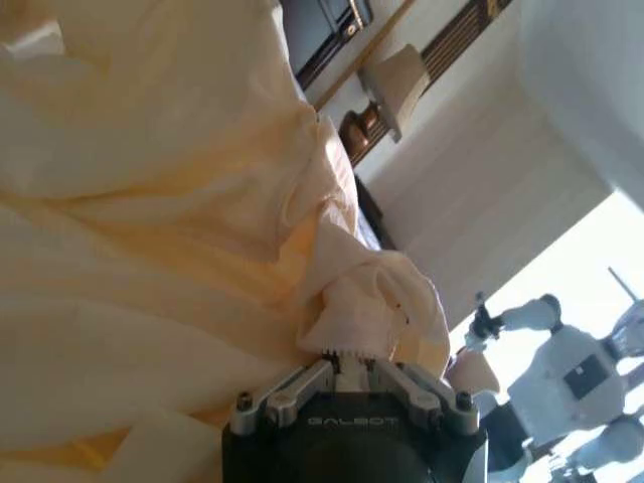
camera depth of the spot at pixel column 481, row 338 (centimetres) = 132
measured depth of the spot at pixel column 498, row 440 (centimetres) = 138
